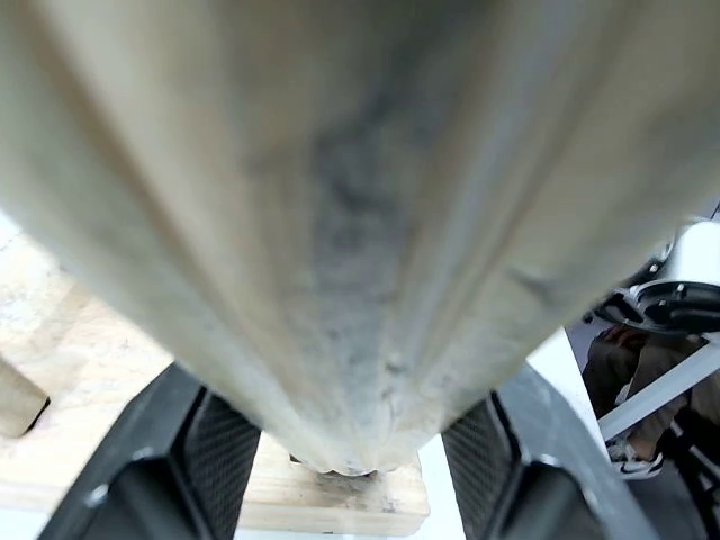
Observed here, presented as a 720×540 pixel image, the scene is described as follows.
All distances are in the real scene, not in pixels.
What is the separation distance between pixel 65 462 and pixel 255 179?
175mm

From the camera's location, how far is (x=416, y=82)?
33mm

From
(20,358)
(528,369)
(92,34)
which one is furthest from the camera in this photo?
(20,358)

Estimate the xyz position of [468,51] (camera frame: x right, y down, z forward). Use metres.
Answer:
(0.010, -0.022, 0.032)

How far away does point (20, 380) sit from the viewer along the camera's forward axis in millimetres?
144

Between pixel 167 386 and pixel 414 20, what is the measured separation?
67 mm

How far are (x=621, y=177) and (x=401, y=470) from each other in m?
0.140

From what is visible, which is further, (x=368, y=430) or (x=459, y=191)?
(x=368, y=430)

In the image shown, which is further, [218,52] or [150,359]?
[150,359]

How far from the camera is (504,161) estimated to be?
0.038 meters

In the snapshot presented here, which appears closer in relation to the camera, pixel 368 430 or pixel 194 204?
pixel 194 204

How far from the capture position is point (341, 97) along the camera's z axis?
34 millimetres

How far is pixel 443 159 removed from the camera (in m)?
0.037

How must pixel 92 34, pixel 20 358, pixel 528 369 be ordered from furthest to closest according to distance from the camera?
pixel 20 358
pixel 528 369
pixel 92 34

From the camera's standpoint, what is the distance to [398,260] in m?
0.044

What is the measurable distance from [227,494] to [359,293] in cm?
5.3

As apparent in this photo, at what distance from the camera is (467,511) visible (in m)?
0.068

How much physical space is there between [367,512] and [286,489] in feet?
0.105

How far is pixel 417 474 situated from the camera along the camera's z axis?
5.69 inches

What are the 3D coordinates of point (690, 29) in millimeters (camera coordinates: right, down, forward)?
(31, -25, 31)

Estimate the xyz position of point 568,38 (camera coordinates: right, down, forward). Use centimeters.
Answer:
(2.0, -2.4, 3.2)

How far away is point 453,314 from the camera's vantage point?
0.050 metres
